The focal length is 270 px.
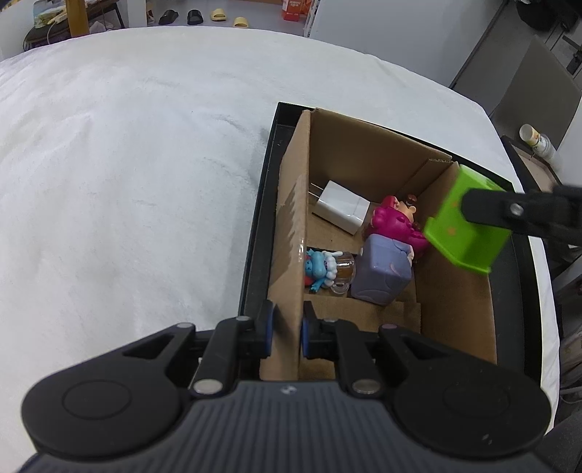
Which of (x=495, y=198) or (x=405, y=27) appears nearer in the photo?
(x=495, y=198)

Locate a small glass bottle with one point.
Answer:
[344,271]

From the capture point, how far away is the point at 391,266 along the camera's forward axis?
0.661 ft

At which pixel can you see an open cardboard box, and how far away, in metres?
(367, 164), 0.239 metres

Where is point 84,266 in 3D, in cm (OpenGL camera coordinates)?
(-19.2, -2.2, -20.7)

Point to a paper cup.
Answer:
(535, 140)

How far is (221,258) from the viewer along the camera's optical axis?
237 mm

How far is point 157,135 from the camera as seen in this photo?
0.290 metres

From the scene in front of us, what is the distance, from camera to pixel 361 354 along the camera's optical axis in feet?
0.246

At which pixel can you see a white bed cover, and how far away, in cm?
(127, 182), 25.3 cm

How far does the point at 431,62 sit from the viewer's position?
120.9 cm

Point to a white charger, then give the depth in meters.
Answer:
(342, 211), 0.245 meters

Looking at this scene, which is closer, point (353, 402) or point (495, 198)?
point (353, 402)

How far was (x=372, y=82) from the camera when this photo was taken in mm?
446

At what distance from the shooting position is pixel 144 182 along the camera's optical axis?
0.257 m

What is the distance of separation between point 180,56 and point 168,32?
15.4 cm

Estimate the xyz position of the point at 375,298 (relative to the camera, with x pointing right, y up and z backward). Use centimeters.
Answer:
(7.7, -4.7, -22.0)

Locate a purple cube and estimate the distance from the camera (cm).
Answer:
(382, 273), 20.0 cm

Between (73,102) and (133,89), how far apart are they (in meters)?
0.120

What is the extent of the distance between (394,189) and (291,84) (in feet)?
0.842

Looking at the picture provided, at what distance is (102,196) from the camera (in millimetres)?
240

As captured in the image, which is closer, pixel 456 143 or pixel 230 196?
pixel 230 196

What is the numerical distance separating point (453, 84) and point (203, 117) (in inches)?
69.79
